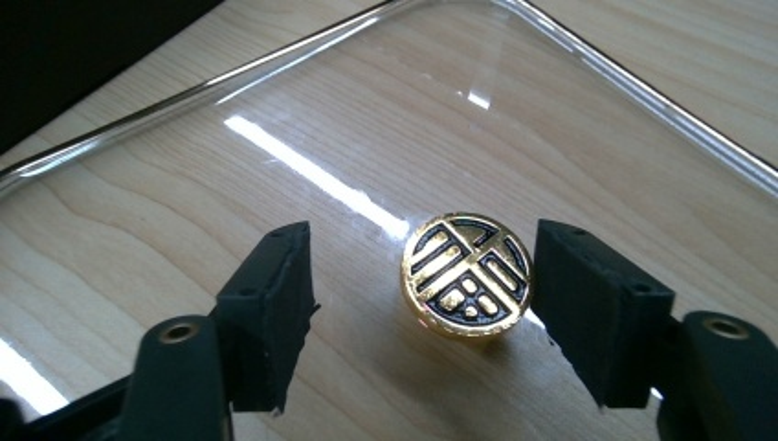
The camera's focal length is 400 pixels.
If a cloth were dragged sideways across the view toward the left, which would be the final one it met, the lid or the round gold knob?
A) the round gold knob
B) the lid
B) the lid
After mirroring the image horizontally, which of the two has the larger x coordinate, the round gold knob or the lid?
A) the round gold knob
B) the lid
B) the lid
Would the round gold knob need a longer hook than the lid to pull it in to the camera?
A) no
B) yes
A) no
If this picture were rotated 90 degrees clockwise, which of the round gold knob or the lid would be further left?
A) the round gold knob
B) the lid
A) the round gold knob
